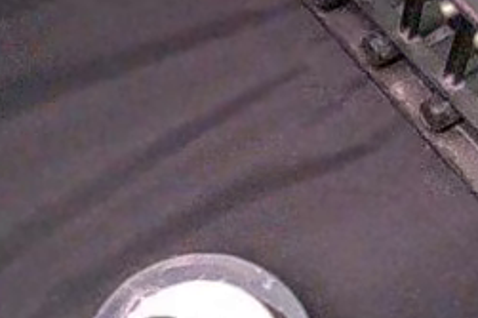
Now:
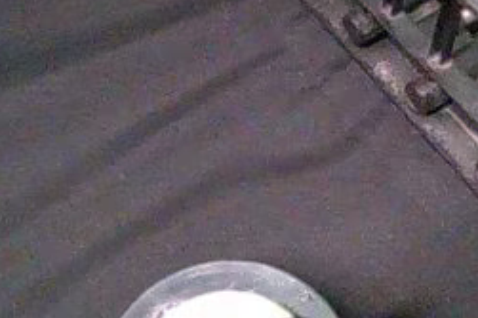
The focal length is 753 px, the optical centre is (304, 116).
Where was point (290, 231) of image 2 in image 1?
[311, 237]
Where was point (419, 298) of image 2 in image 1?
[430, 301]
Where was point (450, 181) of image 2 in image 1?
[460, 194]
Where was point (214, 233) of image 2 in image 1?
[240, 237]
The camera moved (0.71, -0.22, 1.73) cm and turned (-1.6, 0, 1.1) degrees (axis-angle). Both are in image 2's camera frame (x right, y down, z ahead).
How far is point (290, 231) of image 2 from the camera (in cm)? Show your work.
In image 1: (311, 237)
Lens distortion: small
With the camera's turn undone = (311, 237) rotated by (1.6, 0, -1.1) degrees = (313, 215)
Parallax in x = 313 − 290 = 23 px
Pixels from centre = 313 − 304 = 9 px
Depth = (focal length × move right − pixels from centre × move ahead) ÷ parallax = (753 × 0.71 − 9 × 1.73) ÷ 23 = (534.63 − 15.57) ÷ 23 = 519.06 ÷ 23 = 22.6 cm
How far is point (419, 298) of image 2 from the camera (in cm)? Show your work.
In image 1: (430, 301)
Lens distortion: small
With the camera's turn undone = (430, 301) rotated by (1.6, 0, -1.1) degrees = (433, 276)
Parallax in y = 276 − 298 = -22 px
Pixels from centre = 276 − 116 = 160 px
Depth = (focal length × move down − pixels from centre × move ahead) ÷ parallax = (753 × (-0.22) − 160 × 1.73) ÷ (-22) = (-165.66 − 276.8) ÷ (-22) = -442.46 ÷ (-22) = 20.1 cm
